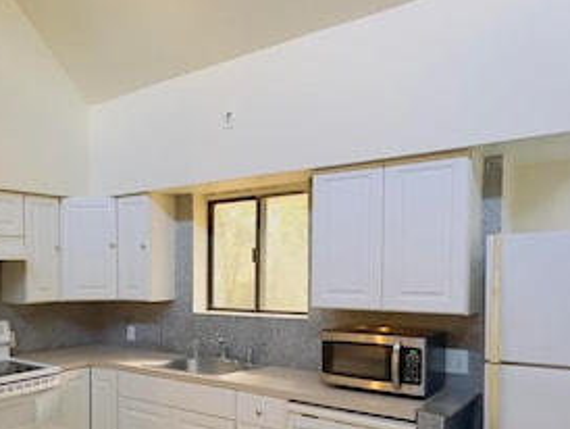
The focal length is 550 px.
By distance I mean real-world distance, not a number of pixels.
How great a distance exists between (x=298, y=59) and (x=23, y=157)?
183 cm

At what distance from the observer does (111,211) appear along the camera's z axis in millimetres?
3879

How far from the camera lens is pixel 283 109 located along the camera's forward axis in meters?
3.28

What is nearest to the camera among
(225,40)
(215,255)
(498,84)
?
(498,84)

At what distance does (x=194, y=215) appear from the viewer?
400 cm

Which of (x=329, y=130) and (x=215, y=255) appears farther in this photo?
(x=215, y=255)

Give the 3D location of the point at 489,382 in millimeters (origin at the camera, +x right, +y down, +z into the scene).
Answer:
(838, 736, 2537)

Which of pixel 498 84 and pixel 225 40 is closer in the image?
pixel 498 84

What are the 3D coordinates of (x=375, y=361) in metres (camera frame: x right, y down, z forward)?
(0.42, 0.75, 2.84)

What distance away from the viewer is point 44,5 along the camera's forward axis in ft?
11.4

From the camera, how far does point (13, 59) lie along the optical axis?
3.46 metres

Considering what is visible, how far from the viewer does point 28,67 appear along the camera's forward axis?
11.7ft

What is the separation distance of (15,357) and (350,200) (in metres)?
2.51

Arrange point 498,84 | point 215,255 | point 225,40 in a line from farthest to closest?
point 215,255 > point 225,40 > point 498,84

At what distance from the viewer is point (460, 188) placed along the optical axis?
2.85m

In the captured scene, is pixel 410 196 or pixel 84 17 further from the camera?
pixel 84 17

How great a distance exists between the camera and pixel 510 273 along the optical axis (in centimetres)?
257

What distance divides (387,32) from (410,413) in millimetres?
1823

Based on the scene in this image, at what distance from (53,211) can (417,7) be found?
2.50 m

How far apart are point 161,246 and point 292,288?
3.26 feet

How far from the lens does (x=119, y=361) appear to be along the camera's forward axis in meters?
3.51

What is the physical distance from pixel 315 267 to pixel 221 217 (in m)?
1.17

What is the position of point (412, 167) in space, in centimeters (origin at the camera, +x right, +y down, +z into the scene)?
(57, -20, 296)
